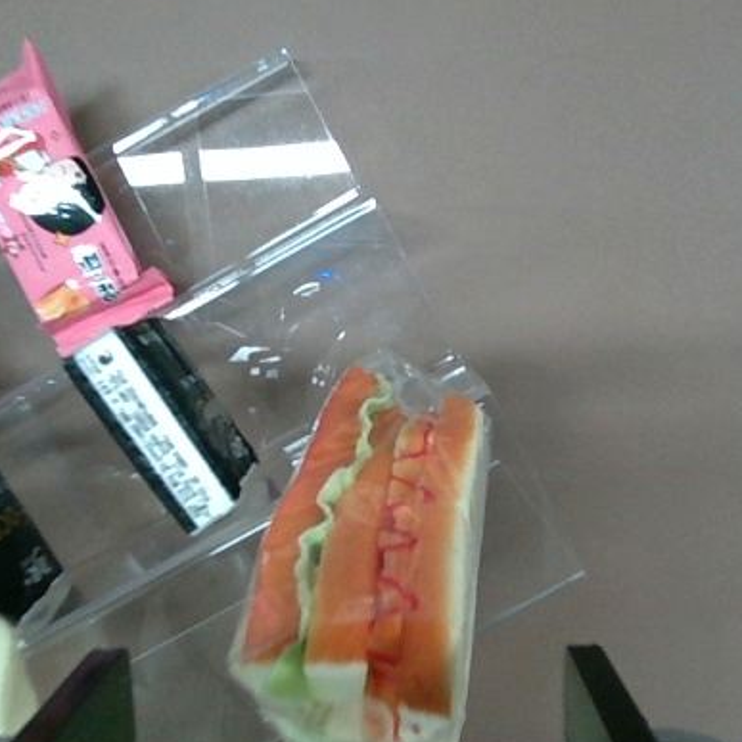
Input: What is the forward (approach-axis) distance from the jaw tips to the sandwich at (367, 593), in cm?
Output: Around 1.0 centimetres forward.
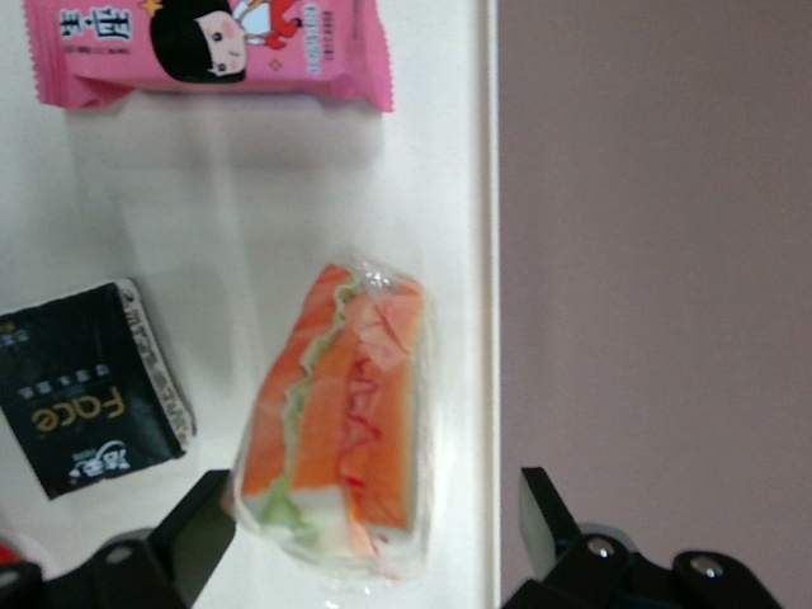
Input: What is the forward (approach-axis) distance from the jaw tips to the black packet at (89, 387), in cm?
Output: Around 2.4 centimetres forward.
